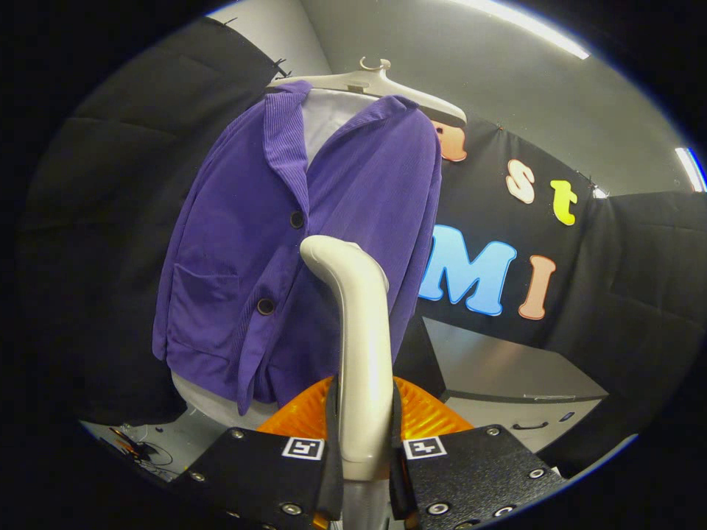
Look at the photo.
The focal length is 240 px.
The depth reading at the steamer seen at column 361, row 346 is 0.12 m.
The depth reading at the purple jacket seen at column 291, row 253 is 0.26 m.
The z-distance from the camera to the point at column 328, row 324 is 0.27 m.
